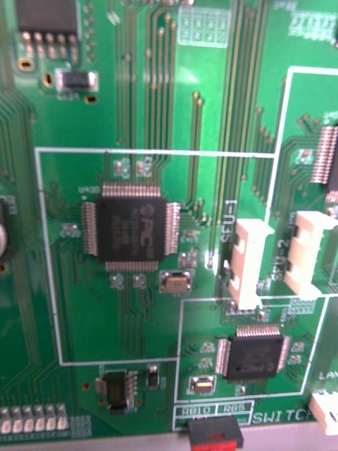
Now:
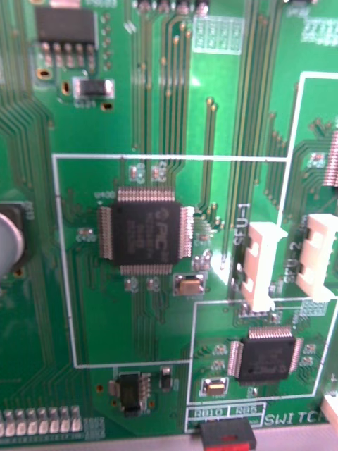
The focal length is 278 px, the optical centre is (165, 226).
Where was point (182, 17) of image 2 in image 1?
[167, 9]
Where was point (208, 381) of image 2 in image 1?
[195, 379]
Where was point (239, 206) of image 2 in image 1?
[226, 202]
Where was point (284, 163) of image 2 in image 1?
[271, 160]
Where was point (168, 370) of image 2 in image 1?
[155, 368]
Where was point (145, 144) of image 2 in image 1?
[130, 138]
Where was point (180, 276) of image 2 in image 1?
[167, 273]
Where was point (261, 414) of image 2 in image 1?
[249, 412]
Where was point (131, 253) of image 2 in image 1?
[116, 249]
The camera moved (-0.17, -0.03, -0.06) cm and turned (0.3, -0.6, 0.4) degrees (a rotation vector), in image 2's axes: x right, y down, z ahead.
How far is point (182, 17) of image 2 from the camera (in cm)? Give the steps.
In image 1: (167, 9)
Lens distortion: too large to triangulate
Estimated depth ≈ 3.3 cm
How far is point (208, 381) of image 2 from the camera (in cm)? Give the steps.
In image 1: (195, 379)
Lens distortion: small
With the camera's turn undone = (195, 379) rotated by (-0.3, 0.6, -0.4) degrees = (199, 381)
Disparity in x = 199 - 208 = -9 px, too small to triangulate
Estimated depth ≈ 5.3 cm
